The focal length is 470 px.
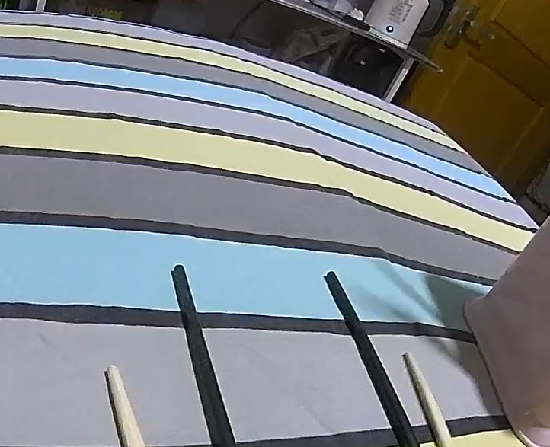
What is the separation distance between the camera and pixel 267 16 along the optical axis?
4.896ft

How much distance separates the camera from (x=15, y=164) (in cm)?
19.8

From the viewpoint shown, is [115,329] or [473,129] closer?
[115,329]

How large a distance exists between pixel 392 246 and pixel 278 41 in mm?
1432

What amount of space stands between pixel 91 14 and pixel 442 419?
57.09 inches

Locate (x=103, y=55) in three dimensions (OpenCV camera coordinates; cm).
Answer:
(-13.6, -14.9, 35.8)

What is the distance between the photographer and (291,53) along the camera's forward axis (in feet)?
4.914

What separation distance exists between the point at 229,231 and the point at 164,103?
14.2 cm

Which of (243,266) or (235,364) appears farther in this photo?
(243,266)

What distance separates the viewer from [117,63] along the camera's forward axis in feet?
1.150

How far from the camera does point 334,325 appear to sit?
19.2cm

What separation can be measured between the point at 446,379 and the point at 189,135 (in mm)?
198

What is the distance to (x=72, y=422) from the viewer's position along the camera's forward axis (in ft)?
0.371

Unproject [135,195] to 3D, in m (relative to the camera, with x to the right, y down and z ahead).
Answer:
(-0.063, -0.015, 0.211)

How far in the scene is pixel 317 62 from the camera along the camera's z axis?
1.549 meters

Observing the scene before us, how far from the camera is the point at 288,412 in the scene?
0.481ft

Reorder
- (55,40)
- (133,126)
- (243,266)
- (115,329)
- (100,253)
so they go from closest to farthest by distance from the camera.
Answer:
1. (115,329)
2. (100,253)
3. (243,266)
4. (133,126)
5. (55,40)
